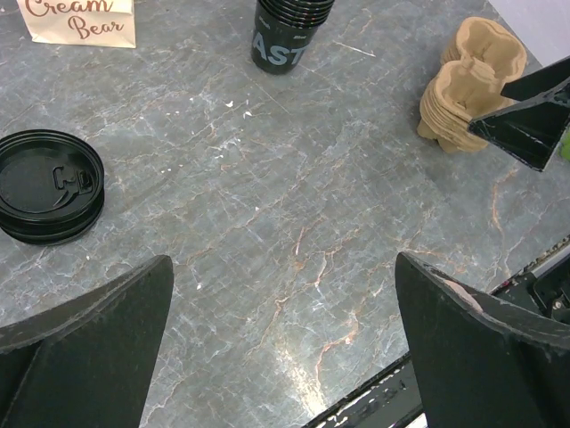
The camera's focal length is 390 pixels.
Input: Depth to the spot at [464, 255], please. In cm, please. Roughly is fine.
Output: 48 centimetres
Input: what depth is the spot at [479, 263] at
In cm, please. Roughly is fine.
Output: 48 centimetres
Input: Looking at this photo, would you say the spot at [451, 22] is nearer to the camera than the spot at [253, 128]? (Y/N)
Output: N
